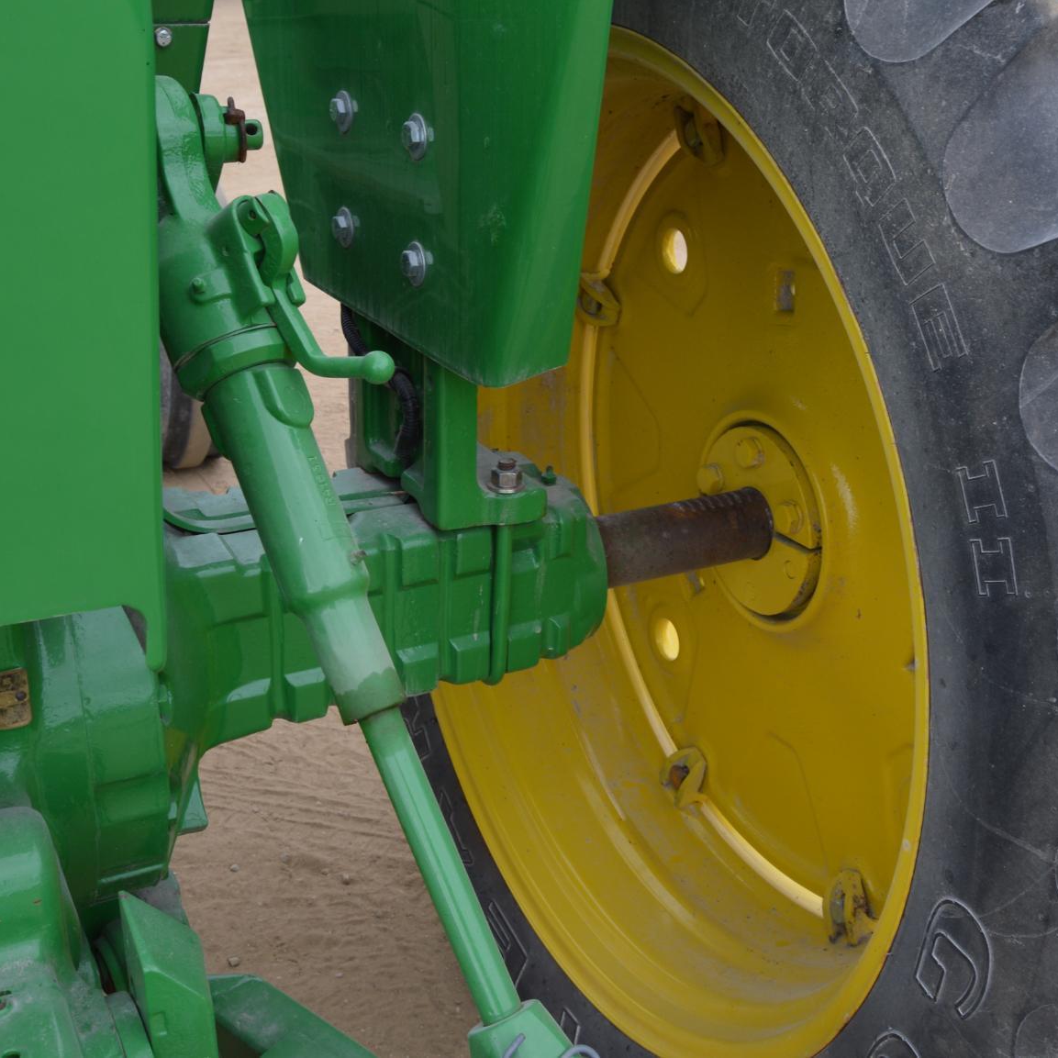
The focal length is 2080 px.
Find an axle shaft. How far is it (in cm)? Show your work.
Position in the image: (685, 536)
Edges: (603, 551), (771, 517)
Size in pixels = √((771 - 603)² + (551 - 517)²) = 171 px
Actual size ≈ 14.7 cm
Distance = focal length × actual size / size in pixels = 2080 × 14.7 / 171 = 178.8 cm
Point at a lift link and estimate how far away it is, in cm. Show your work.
Position in the image: (307, 514)
Edges: (158, 85), (504, 1054)
Size in pixels = √((504 - 158)² + (1054 - 85)²) = 1029 px
Actual size ≈ 66.6 cm
Distance = focal length × actual size / size in pixels = 2080 × 66.6 / 1029 = 134.6 cm
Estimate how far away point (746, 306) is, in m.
1.880
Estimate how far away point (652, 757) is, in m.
2.058
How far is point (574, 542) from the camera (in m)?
1.747
